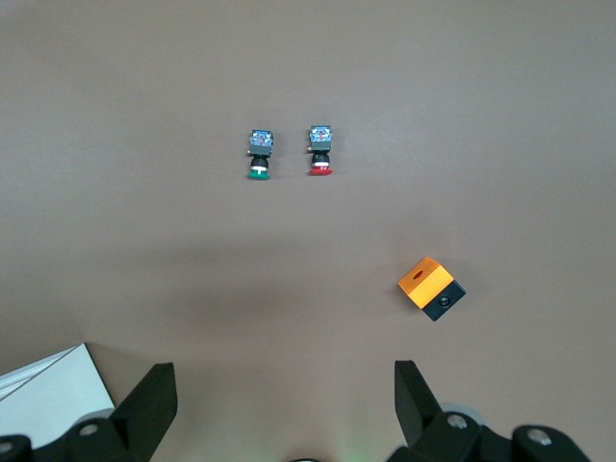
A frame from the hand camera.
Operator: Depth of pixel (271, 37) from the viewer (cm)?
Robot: 61.6
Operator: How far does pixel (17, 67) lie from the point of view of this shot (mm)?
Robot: 626
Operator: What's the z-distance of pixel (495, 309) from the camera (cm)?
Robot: 67.7
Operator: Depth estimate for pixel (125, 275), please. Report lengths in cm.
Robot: 67.4
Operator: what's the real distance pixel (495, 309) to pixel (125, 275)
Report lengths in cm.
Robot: 67.7
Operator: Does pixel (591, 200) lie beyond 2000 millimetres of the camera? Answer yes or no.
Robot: No.
